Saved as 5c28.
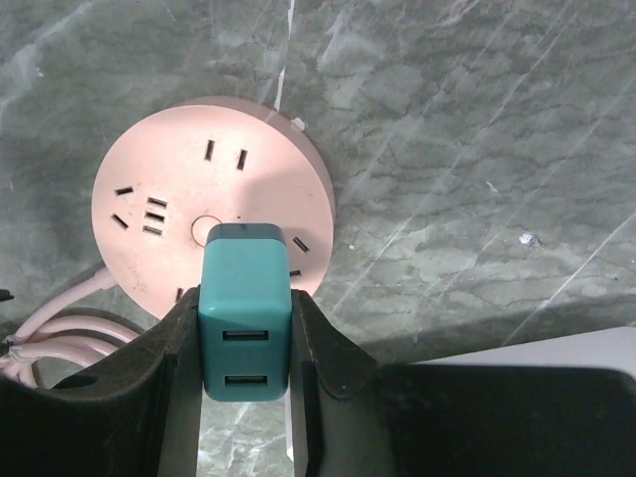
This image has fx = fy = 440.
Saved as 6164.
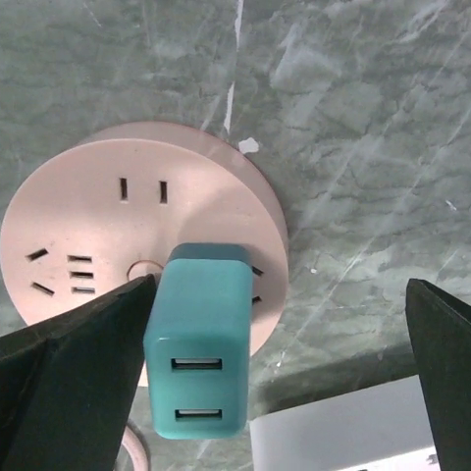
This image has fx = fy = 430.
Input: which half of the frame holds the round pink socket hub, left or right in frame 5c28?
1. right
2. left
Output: 2.
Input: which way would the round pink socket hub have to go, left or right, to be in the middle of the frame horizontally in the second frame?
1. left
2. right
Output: 2.
